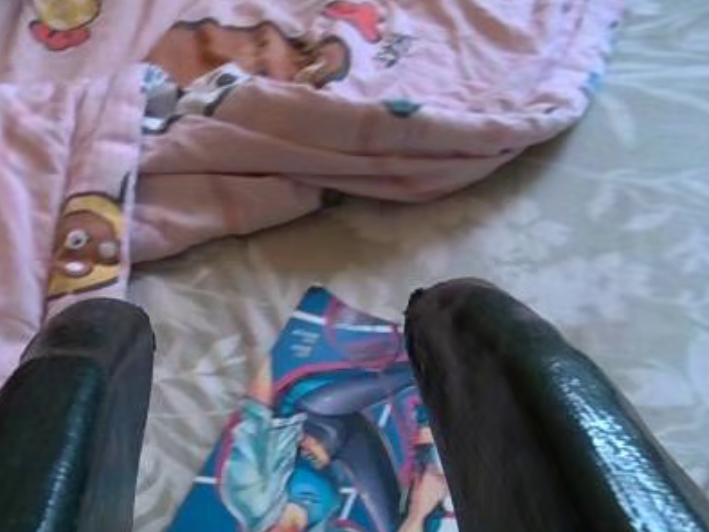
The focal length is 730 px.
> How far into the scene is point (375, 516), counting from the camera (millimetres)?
about 358 mm
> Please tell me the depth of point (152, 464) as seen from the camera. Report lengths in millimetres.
about 374 mm
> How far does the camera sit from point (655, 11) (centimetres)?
about 76.6 cm
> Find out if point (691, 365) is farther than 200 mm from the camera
yes
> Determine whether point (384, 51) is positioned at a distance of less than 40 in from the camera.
yes
